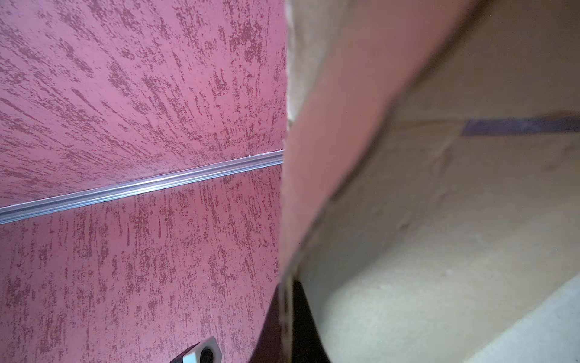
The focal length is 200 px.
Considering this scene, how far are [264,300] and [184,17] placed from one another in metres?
0.649

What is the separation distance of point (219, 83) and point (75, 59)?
0.191 metres

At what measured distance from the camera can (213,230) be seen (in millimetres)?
655

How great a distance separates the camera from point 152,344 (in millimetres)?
548

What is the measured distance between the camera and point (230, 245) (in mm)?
649

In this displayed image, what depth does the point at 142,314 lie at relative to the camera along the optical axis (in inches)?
22.23

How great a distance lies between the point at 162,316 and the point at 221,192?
0.362 metres

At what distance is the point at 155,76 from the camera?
1.072 ft

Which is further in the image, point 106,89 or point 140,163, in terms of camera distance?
point 140,163

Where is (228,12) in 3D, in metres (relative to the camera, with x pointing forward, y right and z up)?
(0.273, -0.078, 0.205)

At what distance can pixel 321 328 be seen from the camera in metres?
0.115

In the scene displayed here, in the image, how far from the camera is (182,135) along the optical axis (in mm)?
493

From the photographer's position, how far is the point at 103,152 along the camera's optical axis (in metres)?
0.464

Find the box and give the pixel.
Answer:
(439, 220)

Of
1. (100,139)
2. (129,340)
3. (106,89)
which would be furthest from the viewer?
(129,340)

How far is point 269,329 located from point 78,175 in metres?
0.701

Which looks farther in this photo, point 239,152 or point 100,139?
point 239,152

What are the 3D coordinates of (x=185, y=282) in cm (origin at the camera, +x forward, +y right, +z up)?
(60.1, -29.8, -29.4)
